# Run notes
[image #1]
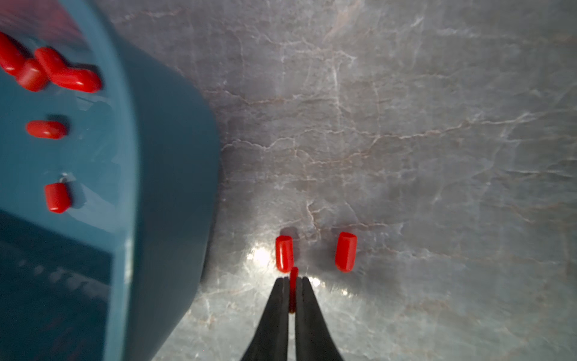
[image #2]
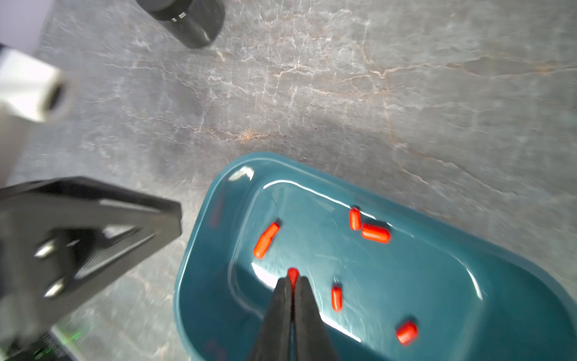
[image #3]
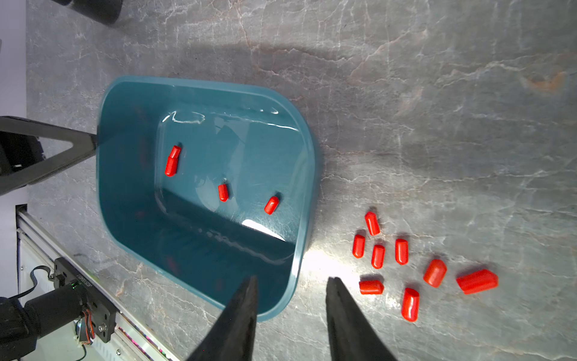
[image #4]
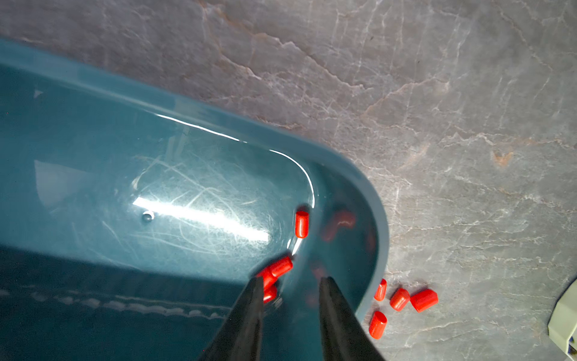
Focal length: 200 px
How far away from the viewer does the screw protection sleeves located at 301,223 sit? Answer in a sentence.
Measured from the camera, the screw protection sleeves located at 301,223 are 144 mm away.

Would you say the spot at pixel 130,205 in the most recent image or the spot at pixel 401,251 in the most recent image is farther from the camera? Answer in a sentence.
Looking at the spot at pixel 130,205 in the most recent image and the spot at pixel 401,251 in the most recent image, the one further back is the spot at pixel 401,251 in the most recent image.

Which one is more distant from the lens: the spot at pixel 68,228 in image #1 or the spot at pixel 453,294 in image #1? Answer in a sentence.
Comparing the spot at pixel 453,294 in image #1 and the spot at pixel 68,228 in image #1, the more distant object is the spot at pixel 68,228 in image #1.

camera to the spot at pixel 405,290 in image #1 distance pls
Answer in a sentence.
The camera sees the spot at pixel 405,290 in image #1 at a depth of 107 mm.

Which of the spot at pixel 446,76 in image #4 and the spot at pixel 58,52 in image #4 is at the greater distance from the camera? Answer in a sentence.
Between the spot at pixel 446,76 in image #4 and the spot at pixel 58,52 in image #4, the more distant from the lens is the spot at pixel 446,76 in image #4.

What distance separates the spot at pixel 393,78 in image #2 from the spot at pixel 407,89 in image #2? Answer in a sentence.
The straight-line distance between the spot at pixel 393,78 in image #2 and the spot at pixel 407,89 in image #2 is 16 mm.

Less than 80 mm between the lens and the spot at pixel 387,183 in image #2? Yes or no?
No

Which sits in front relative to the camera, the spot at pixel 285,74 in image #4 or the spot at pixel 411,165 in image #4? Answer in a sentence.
Looking at the spot at pixel 285,74 in image #4 and the spot at pixel 411,165 in image #4, the camera sits closer to the spot at pixel 285,74 in image #4.

